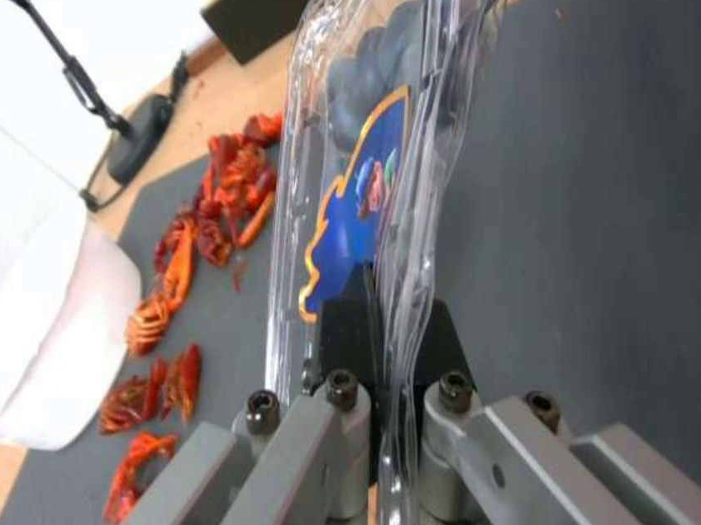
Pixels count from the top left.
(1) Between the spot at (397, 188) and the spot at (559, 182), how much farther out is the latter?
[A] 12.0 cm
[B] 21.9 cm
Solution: [A] 12.0 cm
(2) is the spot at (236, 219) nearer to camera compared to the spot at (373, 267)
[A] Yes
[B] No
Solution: [B] No
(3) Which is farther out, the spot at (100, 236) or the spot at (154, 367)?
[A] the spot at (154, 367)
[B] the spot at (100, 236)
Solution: [B] the spot at (100, 236)
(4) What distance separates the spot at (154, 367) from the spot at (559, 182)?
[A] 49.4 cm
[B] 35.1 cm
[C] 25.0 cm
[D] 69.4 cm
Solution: [B] 35.1 cm
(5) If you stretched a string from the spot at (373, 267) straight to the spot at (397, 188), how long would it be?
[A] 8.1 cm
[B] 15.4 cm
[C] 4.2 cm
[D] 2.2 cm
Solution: [D] 2.2 cm
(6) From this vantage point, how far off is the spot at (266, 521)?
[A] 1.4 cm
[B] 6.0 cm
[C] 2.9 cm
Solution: [B] 6.0 cm
